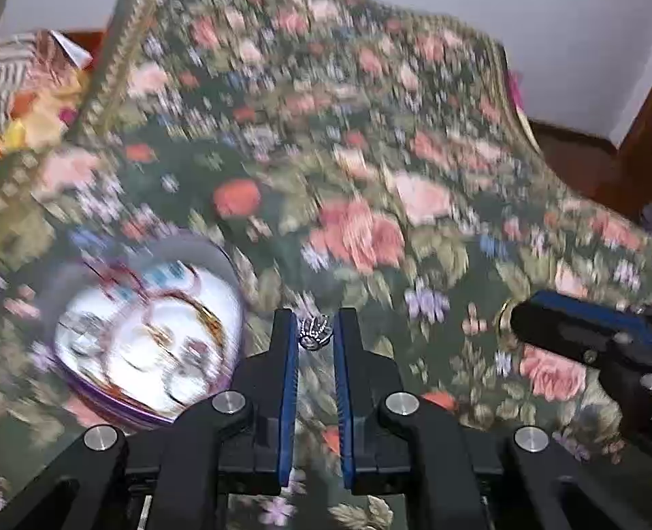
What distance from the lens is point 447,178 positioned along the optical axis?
0.348 metres

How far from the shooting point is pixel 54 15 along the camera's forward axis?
1.062 metres

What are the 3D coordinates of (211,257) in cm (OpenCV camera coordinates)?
(-6.4, -0.3, 22.9)

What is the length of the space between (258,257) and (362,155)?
12.5cm

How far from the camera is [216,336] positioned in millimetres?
185

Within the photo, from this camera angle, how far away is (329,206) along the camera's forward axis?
0.259 meters

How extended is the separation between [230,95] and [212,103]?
0.034 metres

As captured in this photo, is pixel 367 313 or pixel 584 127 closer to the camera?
pixel 367 313

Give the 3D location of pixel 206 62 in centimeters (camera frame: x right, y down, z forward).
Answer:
(-15.6, -26.0, 48.3)

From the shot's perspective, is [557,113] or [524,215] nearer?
[524,215]

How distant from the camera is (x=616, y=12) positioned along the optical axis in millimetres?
1292

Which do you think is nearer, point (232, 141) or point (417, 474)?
point (417, 474)

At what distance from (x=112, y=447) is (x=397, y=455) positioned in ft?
0.174

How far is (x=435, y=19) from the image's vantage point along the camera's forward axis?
2.380 ft

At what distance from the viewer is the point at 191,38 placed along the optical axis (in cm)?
48.0

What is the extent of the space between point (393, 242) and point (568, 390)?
0.500ft

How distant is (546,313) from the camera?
133 millimetres
